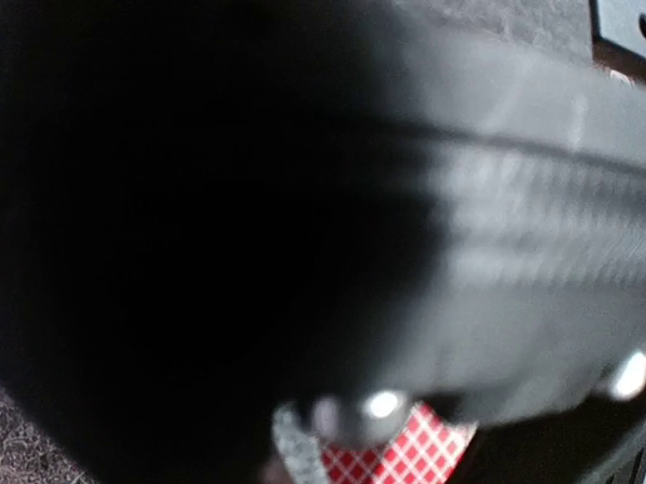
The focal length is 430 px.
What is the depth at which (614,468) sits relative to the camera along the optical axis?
37mm

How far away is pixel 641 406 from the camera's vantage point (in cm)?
3.3

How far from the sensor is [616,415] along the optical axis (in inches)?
1.39

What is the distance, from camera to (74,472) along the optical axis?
0.646 ft

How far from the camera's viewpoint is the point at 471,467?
5.0 centimetres

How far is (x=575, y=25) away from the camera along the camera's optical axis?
0.107 ft

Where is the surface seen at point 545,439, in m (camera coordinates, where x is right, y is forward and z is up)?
(0.026, 0.042, -0.022)

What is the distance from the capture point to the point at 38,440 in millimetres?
196

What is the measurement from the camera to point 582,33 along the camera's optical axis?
1.30 inches

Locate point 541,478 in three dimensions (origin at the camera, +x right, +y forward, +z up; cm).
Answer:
(2.6, 4.1, -2.7)

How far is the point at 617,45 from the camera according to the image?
35mm

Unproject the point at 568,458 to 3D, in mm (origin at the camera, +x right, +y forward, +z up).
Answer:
(28, 39, -23)
